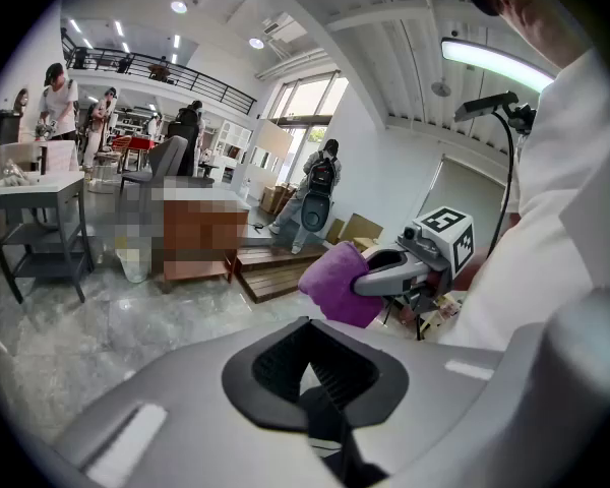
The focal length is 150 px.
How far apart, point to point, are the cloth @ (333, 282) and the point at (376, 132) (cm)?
356.3 centimeters
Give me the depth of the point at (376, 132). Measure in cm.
252.2 centimeters
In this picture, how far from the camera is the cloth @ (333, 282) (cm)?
19.0 centimeters
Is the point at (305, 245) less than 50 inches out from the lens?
no
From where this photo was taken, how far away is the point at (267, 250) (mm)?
2033 millimeters
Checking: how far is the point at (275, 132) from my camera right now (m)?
3.495 meters
